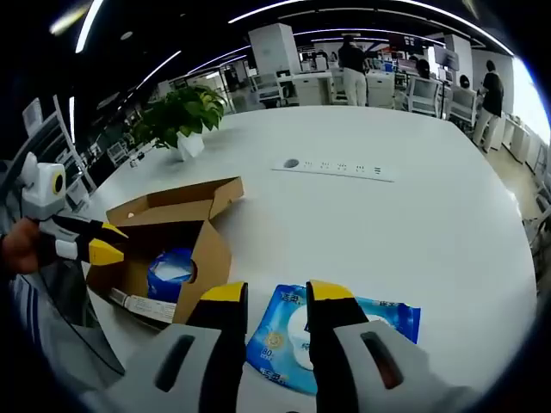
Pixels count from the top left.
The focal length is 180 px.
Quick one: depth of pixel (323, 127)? It's roughly 584 mm from the lens.
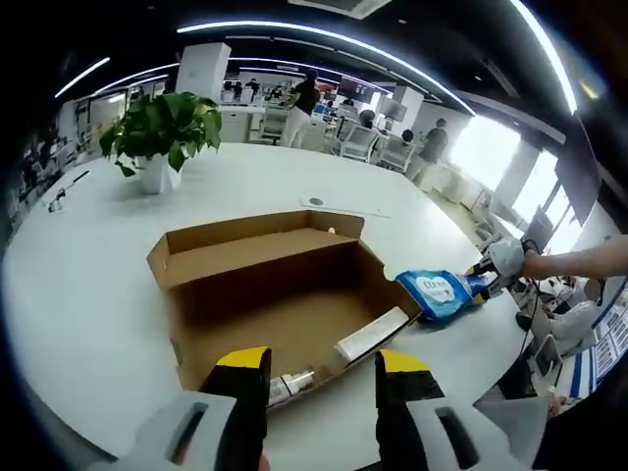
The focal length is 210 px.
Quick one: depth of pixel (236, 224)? It's roughly 353 mm from the lens.
